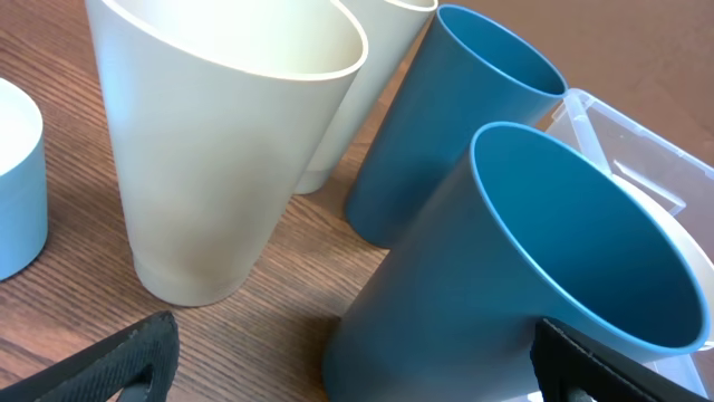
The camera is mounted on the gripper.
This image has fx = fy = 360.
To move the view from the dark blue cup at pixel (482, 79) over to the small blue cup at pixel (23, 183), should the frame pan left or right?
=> left
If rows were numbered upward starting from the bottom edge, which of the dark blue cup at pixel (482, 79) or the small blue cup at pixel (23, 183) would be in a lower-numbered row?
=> the small blue cup
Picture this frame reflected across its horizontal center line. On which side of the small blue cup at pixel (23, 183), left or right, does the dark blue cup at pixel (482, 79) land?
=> right
